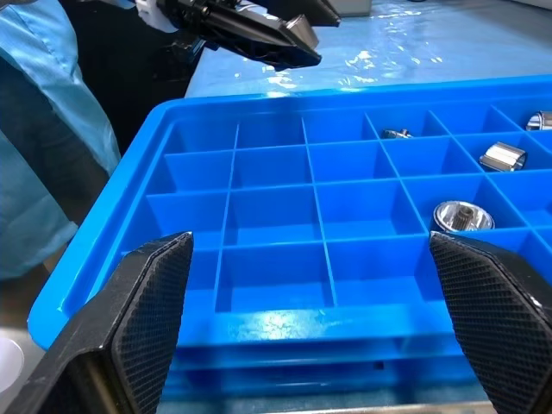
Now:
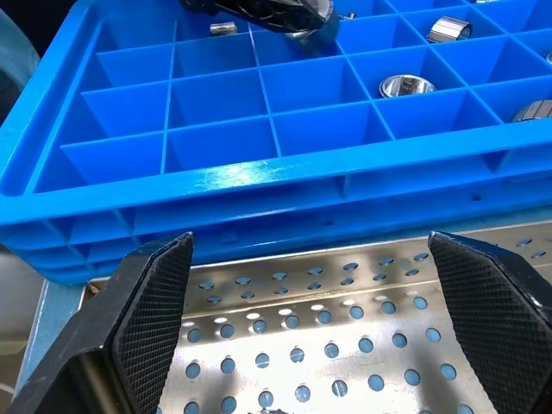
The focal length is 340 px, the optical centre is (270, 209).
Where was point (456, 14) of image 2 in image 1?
[510, 140]
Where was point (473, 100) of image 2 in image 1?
[538, 243]
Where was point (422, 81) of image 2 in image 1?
[479, 211]
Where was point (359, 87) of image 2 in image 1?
[414, 216]
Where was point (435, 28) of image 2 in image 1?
[489, 154]
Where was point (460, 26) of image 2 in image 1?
[515, 154]
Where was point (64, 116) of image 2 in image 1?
[130, 221]
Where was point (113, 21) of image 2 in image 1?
[183, 125]
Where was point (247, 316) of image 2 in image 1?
out of view
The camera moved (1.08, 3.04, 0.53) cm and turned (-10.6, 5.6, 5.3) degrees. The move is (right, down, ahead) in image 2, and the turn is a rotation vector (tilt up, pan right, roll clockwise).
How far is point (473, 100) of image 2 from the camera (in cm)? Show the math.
Match in image 1: (538, 243)
Lens distortion: small
Corrected for the turn = (538, 243) rotated by (10.6, -5.6, -5.3) degrees = (488, 158)
Disparity in y = 158 - 100 = 58 px
Pixels from centre = 158 - 209 = -51 px
Depth = (focal length * move down - pixels from centre * move ahead) / disparity = (340 * 3.04 - (-51) * 0.53) / 58 = (1033.6 - (-27.03)) / 58 = 1060.63 / 58 = 18.3 cm
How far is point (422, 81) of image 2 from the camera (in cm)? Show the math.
Match in image 1: (479, 211)
Lens distortion: small
Corrected for the turn = (479, 211) rotated by (10.6, -5.6, -5.3) degrees = (436, 132)
Disparity in y = 132 - 81 = 51 px
Pixels from centre = 132 - 209 = -77 px
Depth = (focal length * move down - pixels from centre * move ahead) / disparity = (340 * 3.04 - (-77) * 0.53) / 51 = (1033.6 - (-40.81)) / 51 = 1074.41 / 51 = 21.1 cm
